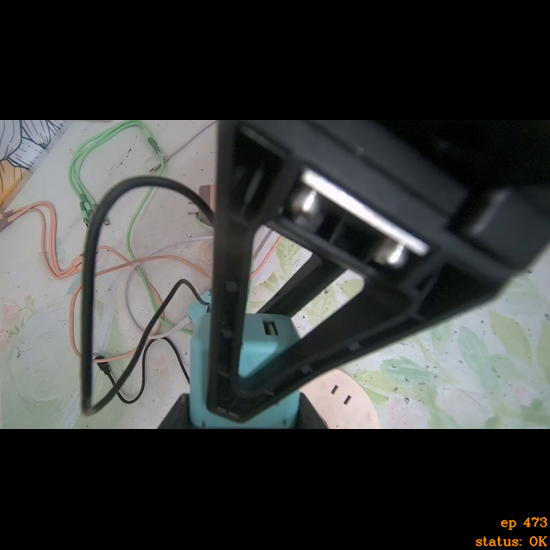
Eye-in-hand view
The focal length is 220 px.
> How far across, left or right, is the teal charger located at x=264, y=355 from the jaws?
right by 0.8 centimetres
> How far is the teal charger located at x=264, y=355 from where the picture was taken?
7.7 centimetres
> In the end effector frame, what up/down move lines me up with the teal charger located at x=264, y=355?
up by 3.2 centimetres
